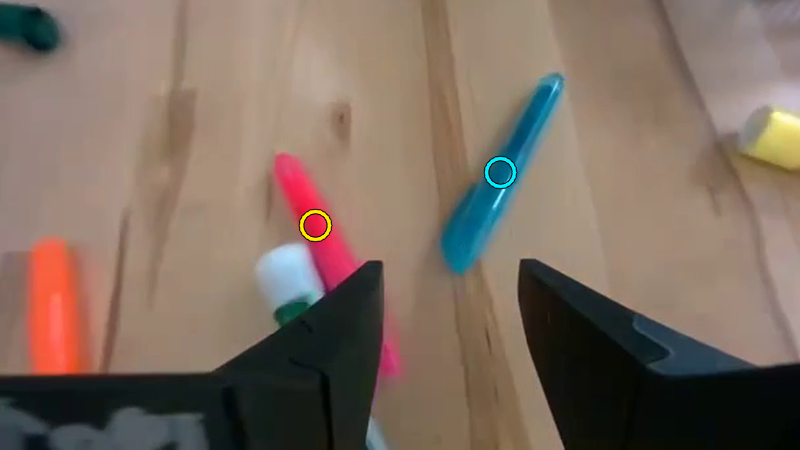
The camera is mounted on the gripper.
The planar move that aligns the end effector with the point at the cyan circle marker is 1.9 centimeters right and 1.3 centimeters up.
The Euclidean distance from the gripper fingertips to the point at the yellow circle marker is 6.3 centimeters.
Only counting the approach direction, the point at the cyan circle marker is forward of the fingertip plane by 5.7 centimeters.
